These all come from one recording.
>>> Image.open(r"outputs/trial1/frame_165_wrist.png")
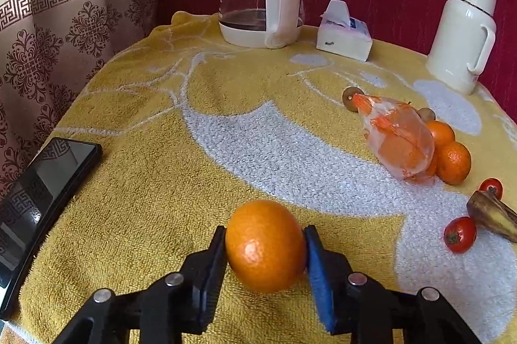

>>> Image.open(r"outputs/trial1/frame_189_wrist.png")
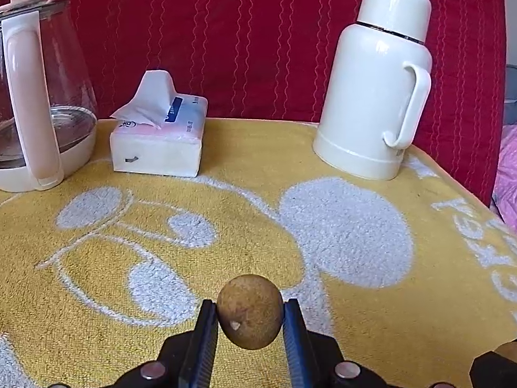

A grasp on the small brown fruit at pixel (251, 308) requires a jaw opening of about 24 millimeters.
